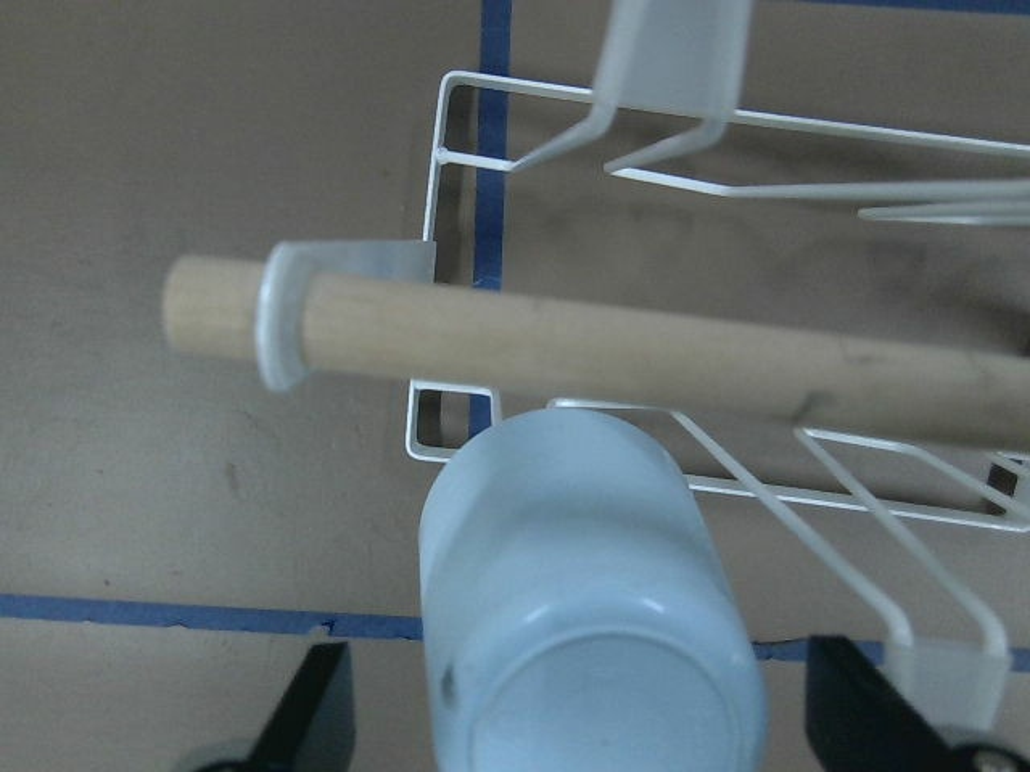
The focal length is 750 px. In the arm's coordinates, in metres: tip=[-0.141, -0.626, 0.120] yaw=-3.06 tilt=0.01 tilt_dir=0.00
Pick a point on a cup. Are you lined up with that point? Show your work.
Cup: at (588, 626)
Spot straight below the gripper: (573, 655)
Error right in the image ≈ 0.000 m
Error up in the image ≈ 0.024 m
Image right, in the arm's axes = (cos(yaw), sin(yaw)) = (cos(-3.06), sin(-3.06)) = (-0.997, -0.082)
Image up, in the arm's axes = (-sin(yaw), cos(yaw)) = (0.082, -0.997)
Move = error right × image right + error up × image up = 0.000 × (-0.997, -0.082) + 0.024 × (0.082, -0.997) = (0.002, -0.024) m
Target = tip + move = (-0.141, -0.626) + (0.002, -0.024) = (-0.139, -0.650) m
Length of the move = √(0.002² + (-0.024)²) = 0.024 m
Lined up (within 0.02 m)? 0.024 ≥ 0.02, so no
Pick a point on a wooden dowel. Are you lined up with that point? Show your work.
Wooden dowel: at (642, 346)
Spot straight below the gripper: (573, 655)
Error right in the image ≈ 0.007 m
Error up in the image ≈ 0.070 m
Image right, in the arm's axes = (cos(yaw), sin(yaw)) = (cos(-3.06), sin(-3.06)) = (-0.997, -0.082)
Image up, in the arm's axes = (-sin(yaw), cos(yaw)) = (0.082, -0.997)
Move = error right × image right + error up × image up = 0.007 × (-0.997, -0.082) + 0.070 × (0.082, -0.997) = (-0.001, -0.070) m
Target = tip + move = (-0.141, -0.626) + (-0.001, -0.070) = (-0.142, -0.696) m
Length of the move = √((-0.001)² + (-0.070)²) = 0.070 m
Lined up (within 0.02 m)? 0.070 ≥ 0.02, so no
